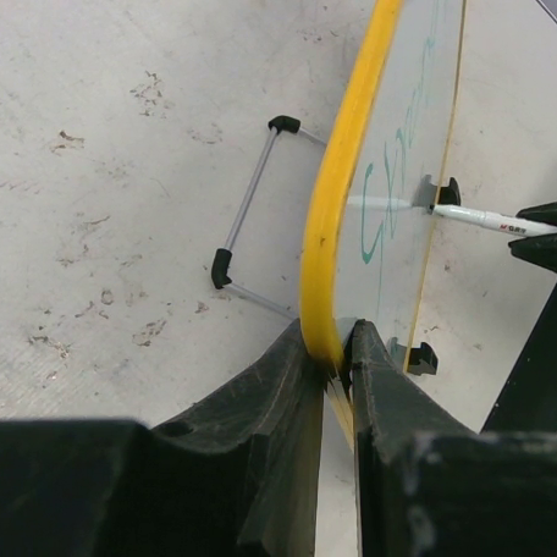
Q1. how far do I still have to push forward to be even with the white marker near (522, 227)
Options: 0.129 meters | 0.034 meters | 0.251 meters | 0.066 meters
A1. 0.129 meters

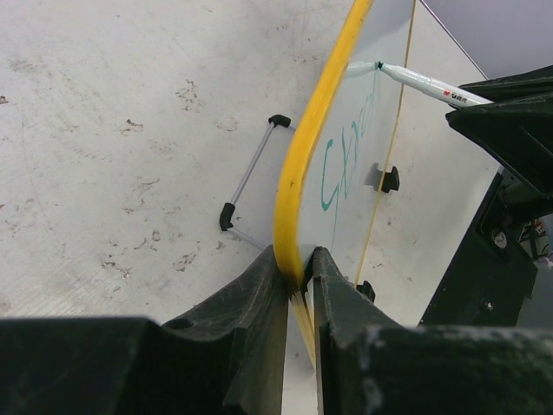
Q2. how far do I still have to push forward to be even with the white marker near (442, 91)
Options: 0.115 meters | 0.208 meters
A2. 0.115 meters

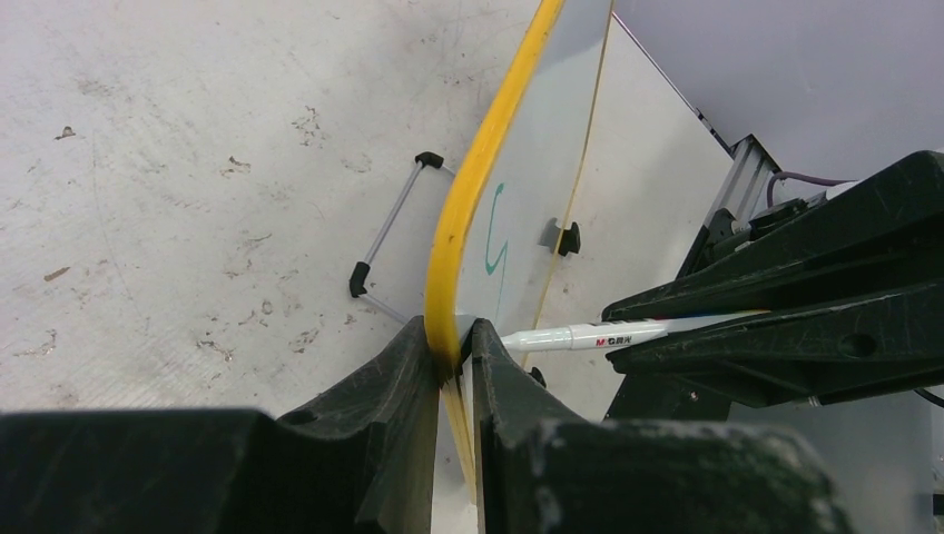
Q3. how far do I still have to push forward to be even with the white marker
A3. 0.020 meters

